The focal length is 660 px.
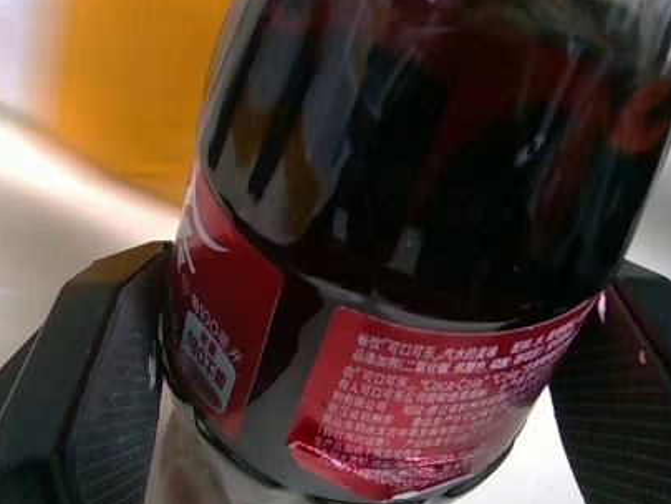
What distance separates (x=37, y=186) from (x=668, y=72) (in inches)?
6.71

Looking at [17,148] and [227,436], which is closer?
[227,436]

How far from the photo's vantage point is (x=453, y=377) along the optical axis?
6.4 cm

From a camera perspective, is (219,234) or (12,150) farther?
(12,150)

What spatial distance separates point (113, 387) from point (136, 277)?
1.5 centimetres

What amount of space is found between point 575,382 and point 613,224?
0.03 m

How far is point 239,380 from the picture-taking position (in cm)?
6.9

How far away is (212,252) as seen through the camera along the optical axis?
0.07 metres

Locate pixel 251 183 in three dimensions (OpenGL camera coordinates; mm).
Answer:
(-8, 6, -61)

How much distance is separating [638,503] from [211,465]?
0.158 ft

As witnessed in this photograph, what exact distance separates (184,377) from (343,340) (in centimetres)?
2.5

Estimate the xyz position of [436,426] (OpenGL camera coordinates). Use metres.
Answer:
(0.010, -0.017, -0.067)

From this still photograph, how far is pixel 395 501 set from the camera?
0.07 m

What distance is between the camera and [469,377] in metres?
0.07

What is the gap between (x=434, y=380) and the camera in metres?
0.06

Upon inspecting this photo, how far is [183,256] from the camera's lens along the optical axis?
0.07 metres

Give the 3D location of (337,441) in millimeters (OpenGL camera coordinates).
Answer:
(0, -19, -67)

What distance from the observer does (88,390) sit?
6.3 centimetres

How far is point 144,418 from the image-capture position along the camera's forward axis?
0.258 feet

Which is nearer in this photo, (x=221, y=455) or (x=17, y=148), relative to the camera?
(x=221, y=455)
